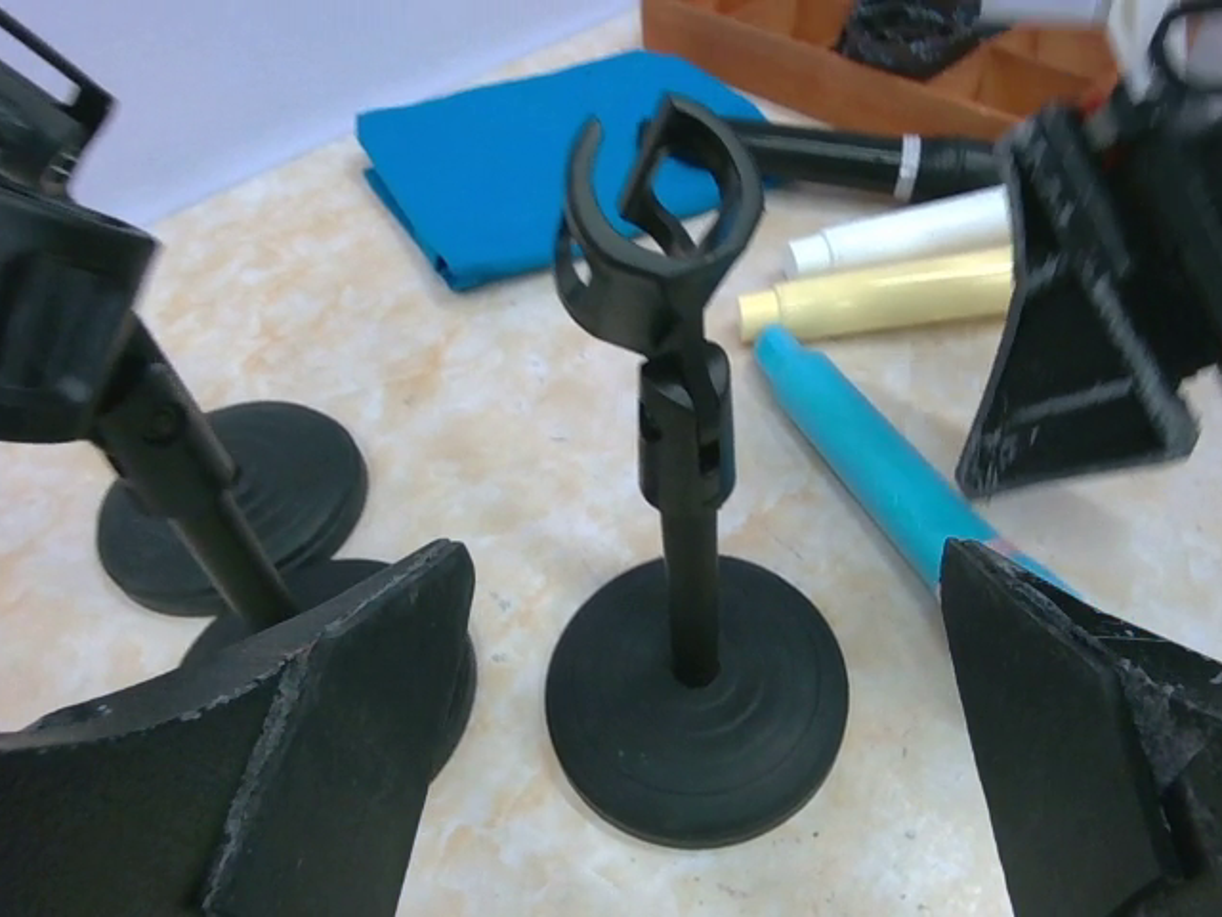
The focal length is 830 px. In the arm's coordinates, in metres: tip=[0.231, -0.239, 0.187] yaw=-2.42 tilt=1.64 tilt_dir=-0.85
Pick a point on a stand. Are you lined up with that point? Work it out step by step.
Stand: at (697, 669)
Going straight down, the gripper lands at: (719, 873)
Error right in the image ≈ -0.006 m
Error up in the image ≈ 0.056 m
Image right, in the arm's axes = (cos(yaw), sin(yaw)) = (cos(-2.42), sin(-2.42)) = (-0.751, -0.661)
Image up, in the arm's axes = (-sin(yaw), cos(yaw)) = (0.661, -0.751)
Move = error right * image right + error up * image up = -0.006 * (-0.751, -0.661) + 0.056 * (0.661, -0.751) = (0.042, -0.038) m
Goal = tip + move = (0.231, -0.239) + (0.042, -0.038) = (0.273, -0.277) m
Length of the move = sqrt(0.042^2 + (-0.038)^2) = 0.057 m
Lined up (within 0.02 m)? 0.057 >= 0.02, so no
